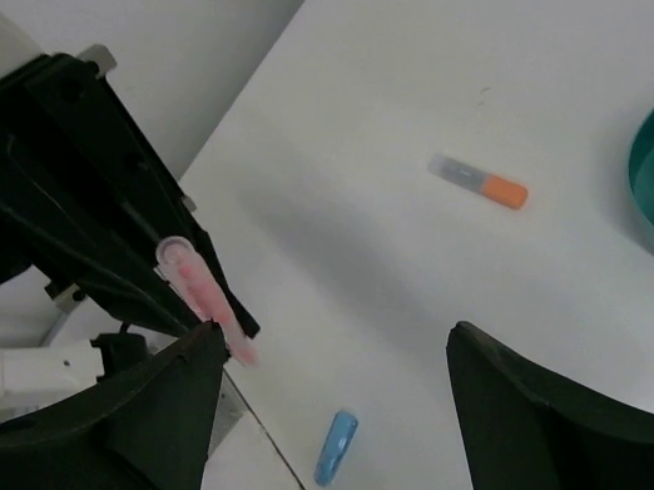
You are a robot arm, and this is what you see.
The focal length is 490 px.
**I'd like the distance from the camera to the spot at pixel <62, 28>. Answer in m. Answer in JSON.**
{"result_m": 0.667}

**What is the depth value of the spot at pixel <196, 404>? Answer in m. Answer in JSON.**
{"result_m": 0.119}

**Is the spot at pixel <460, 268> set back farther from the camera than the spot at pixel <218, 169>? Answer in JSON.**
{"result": false}

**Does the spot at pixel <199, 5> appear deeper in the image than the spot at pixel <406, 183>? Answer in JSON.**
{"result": true}

